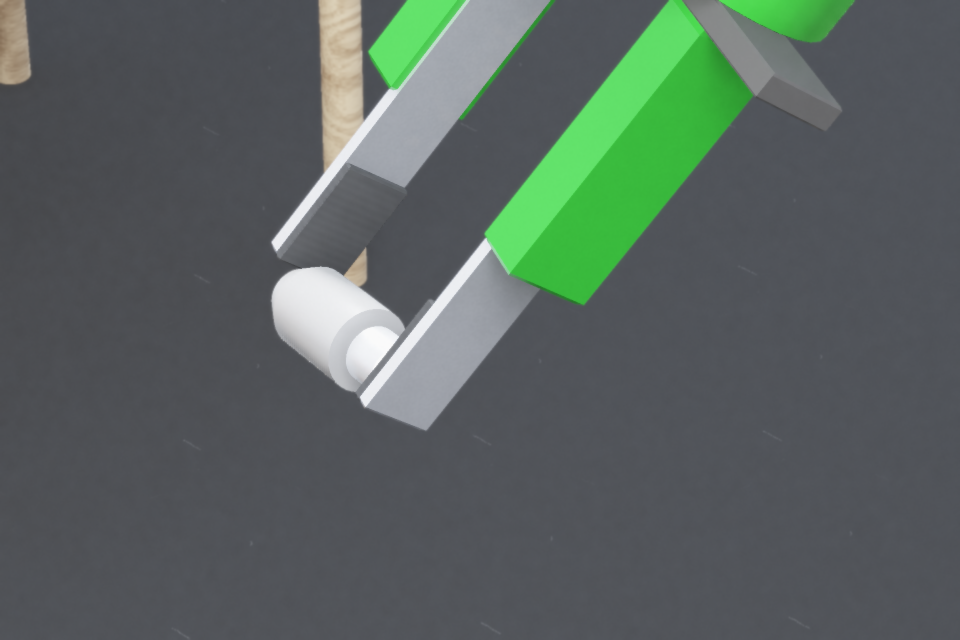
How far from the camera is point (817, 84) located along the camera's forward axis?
717 mm

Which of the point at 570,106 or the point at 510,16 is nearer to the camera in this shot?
the point at 510,16

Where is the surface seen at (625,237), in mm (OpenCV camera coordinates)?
(29, -16, 745)

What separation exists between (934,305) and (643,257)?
0.211 meters

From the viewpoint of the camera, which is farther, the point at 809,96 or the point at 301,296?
the point at 301,296

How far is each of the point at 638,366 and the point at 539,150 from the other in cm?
27.9

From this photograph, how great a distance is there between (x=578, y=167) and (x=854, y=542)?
171.9 cm

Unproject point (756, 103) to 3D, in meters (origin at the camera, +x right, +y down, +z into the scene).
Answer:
(0.210, -0.164, 2.860)

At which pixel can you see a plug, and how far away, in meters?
(333, 324), 0.777 meters

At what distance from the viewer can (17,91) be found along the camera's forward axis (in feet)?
9.429

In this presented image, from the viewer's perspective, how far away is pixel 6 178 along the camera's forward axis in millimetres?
2776

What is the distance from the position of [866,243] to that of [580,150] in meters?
1.989

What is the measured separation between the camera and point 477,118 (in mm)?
2843

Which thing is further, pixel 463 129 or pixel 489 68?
pixel 463 129

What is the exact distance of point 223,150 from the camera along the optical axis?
9.208ft

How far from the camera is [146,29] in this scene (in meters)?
2.948

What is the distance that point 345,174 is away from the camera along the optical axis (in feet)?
2.595

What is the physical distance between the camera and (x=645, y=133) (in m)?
0.730
